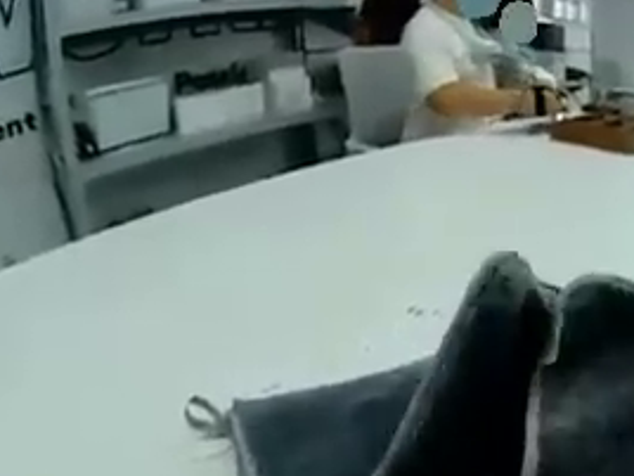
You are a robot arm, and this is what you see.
what depth is the spot at pixel (162,140) at
Give it in feet. A rough figure will do. Digits only.
7
what depth is the spot at pixel (17,152) at
Give it in feet. A rough figure will do. Digits only.
7
what depth is the spot at pixel (157,62) at
Give it in feet. A rough figure will do. Digits only.
8
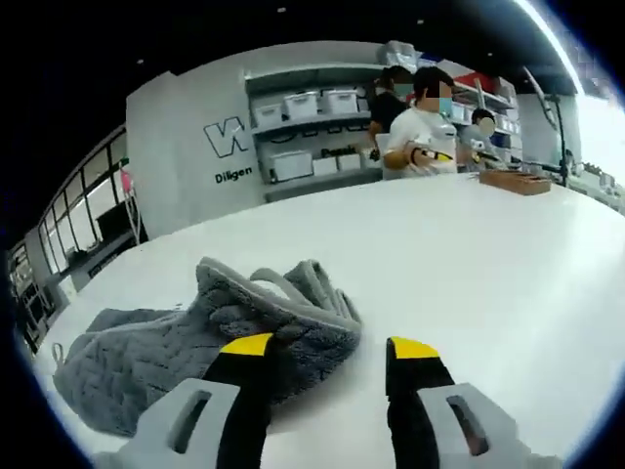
what depth is the spot at pixel (286,209) at
Give it in feet. A rough figure will do. Digits only.
2
